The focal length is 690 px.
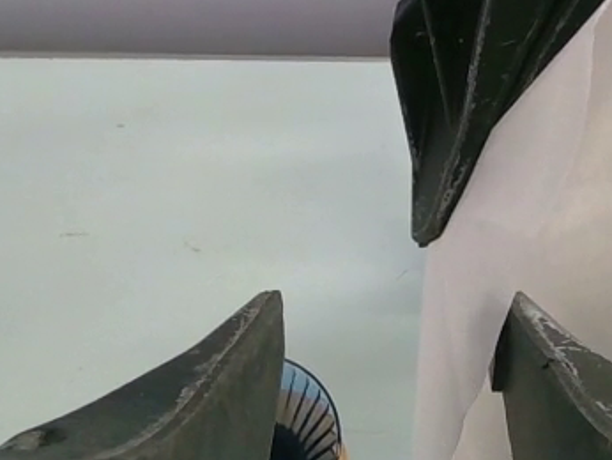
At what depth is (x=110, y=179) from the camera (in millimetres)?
714

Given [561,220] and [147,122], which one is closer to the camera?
[561,220]

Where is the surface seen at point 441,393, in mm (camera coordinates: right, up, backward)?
(33, -40, -165)

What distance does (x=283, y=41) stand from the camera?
2.836 ft

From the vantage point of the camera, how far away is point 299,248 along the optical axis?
2.121 ft

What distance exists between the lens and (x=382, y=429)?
0.539 meters

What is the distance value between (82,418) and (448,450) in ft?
0.302

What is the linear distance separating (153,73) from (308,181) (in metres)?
0.242

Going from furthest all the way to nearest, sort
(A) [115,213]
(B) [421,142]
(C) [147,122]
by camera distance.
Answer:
(C) [147,122]
(A) [115,213]
(B) [421,142]

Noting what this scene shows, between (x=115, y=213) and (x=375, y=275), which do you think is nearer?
(x=375, y=275)

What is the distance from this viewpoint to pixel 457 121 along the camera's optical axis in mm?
206

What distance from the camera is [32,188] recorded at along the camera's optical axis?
28.16 inches

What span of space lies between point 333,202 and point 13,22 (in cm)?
48.3

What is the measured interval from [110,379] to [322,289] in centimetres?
18.9

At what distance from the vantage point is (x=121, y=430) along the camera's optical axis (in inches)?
3.18

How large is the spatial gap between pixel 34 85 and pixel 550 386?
80.2 cm

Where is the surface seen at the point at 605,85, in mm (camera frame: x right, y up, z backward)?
(62, 30, -136)

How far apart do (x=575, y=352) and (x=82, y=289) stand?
0.589m

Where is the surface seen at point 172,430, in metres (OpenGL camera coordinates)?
(-0.015, -0.023, -0.081)

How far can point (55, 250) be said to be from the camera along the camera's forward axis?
669 mm

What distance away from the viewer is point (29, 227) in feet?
2.253

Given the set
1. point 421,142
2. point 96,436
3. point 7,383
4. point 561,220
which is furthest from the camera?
point 7,383
